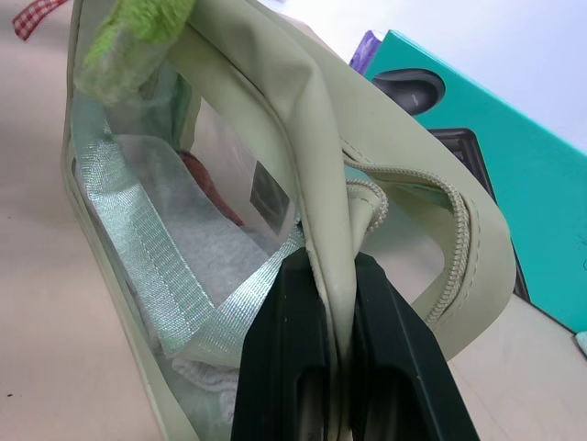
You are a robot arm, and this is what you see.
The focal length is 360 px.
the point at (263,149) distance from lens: 10 cm
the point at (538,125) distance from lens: 35 cm
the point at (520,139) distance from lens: 36 cm
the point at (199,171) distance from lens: 22 cm
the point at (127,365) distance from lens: 18 cm
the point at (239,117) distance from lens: 11 cm
